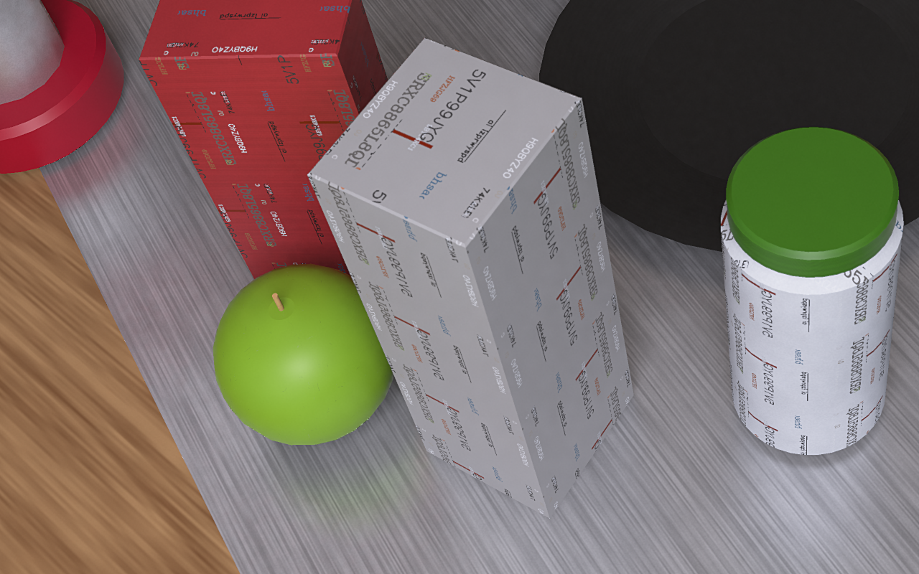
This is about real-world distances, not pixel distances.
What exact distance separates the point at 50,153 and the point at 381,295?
0.331 meters

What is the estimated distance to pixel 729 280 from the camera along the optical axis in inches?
21.95

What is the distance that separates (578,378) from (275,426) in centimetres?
13.7

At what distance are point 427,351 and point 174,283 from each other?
22.9 centimetres

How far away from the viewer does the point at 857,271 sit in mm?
521

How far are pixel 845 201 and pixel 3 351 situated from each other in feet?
1.437

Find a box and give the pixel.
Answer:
(484, 267)

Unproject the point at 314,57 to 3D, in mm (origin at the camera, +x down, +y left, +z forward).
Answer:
(-91, 57, 574)

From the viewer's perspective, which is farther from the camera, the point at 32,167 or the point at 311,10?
the point at 32,167

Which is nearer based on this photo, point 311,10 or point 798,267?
point 798,267

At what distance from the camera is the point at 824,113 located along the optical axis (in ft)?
2.387

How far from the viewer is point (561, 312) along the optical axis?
55.6 cm

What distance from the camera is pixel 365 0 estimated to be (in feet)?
2.759

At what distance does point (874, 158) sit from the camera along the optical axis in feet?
1.729

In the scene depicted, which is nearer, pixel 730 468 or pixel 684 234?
pixel 730 468

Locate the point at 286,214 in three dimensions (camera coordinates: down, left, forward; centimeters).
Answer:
(-3.3, 7.9, 66.8)

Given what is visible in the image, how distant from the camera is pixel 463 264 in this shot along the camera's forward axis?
18.95 inches

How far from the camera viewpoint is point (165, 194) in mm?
785
